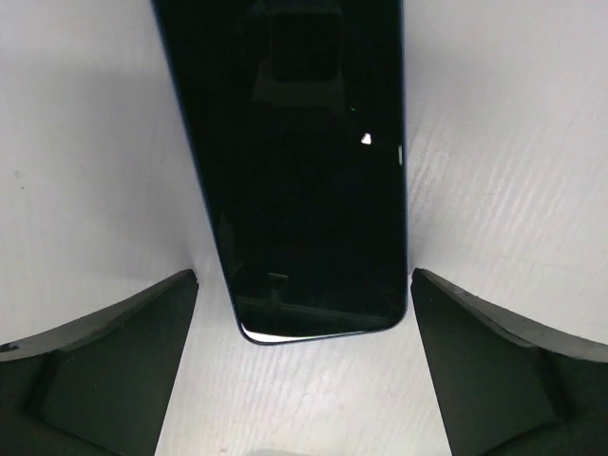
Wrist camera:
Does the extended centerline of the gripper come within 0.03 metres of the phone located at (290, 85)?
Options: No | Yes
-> No
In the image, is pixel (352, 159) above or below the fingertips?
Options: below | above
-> above
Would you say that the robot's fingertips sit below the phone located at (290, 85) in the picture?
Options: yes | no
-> yes
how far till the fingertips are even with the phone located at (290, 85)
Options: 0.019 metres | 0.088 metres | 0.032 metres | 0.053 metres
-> 0.032 metres
